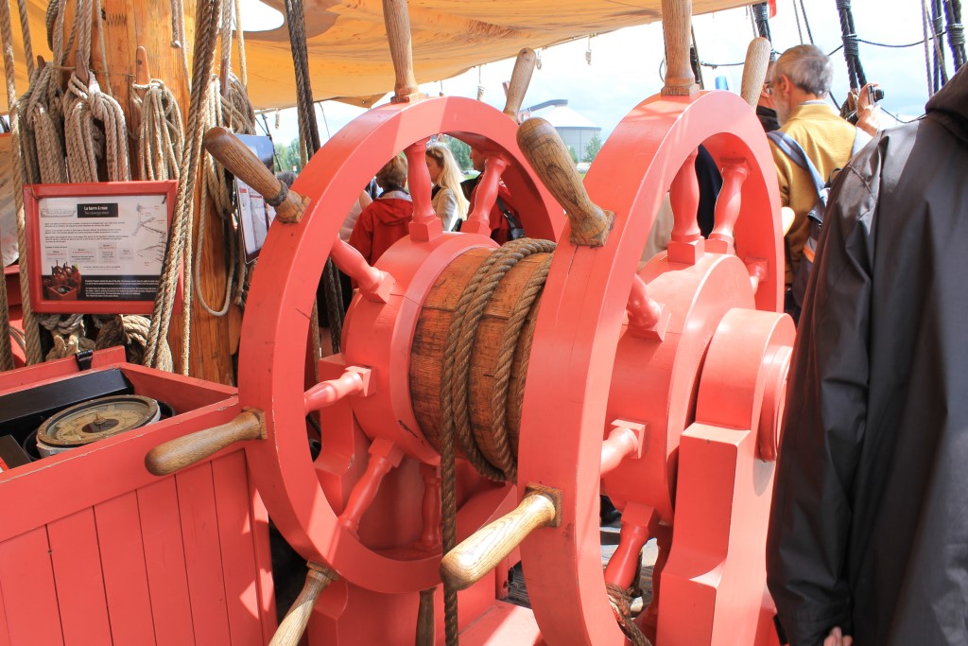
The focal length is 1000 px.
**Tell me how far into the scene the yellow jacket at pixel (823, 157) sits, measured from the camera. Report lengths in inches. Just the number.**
114.5

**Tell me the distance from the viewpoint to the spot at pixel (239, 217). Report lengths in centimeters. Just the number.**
247.4

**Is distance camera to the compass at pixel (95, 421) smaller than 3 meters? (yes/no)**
yes

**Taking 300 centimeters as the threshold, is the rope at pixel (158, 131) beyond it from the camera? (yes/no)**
no

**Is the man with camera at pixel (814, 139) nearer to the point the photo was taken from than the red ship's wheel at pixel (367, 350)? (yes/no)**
no

